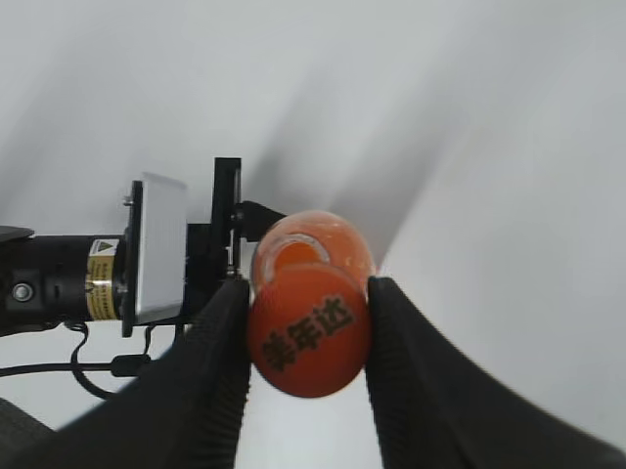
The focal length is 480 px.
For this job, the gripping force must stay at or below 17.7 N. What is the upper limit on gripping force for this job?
The gripping force must not exceed 17.7 N.

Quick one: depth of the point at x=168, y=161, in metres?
0.451 meters

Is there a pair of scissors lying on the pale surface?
No, no scissors are visible.

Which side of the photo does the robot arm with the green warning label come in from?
The left, but its label is yellow.

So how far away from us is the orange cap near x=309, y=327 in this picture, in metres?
0.104 meters

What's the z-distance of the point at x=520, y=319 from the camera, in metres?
0.389 meters

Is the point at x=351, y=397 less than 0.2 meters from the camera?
no

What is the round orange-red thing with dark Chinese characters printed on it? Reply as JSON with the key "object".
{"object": "bottle cap"}

